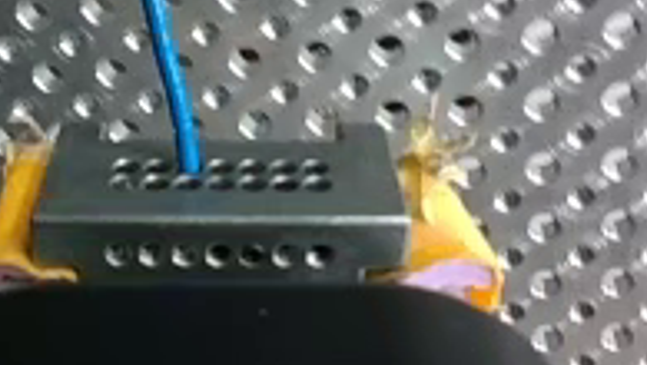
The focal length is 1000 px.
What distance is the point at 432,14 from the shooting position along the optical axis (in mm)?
271

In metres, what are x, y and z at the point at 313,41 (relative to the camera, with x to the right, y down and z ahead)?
(-0.003, -0.039, 0.276)

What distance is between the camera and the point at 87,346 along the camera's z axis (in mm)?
81

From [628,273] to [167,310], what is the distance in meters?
0.240

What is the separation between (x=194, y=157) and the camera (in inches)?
4.61

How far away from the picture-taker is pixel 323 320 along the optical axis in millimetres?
85

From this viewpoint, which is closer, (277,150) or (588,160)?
(277,150)

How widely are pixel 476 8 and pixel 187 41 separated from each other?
3.13 inches

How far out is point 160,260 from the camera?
0.112 m

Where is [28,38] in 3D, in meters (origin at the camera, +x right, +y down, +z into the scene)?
(-0.086, -0.042, 0.283)

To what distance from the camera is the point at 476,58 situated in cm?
27.4

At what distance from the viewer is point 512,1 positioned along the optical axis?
10.51 inches

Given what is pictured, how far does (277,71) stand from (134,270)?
172 millimetres

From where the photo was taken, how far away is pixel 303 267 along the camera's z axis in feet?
0.370

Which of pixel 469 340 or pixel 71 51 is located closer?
pixel 469 340

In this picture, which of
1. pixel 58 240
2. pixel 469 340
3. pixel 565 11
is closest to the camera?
pixel 469 340

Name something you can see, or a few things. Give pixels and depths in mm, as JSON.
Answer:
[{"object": "grey connector", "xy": [214, 190], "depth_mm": 113}]

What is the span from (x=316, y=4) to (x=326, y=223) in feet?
0.555
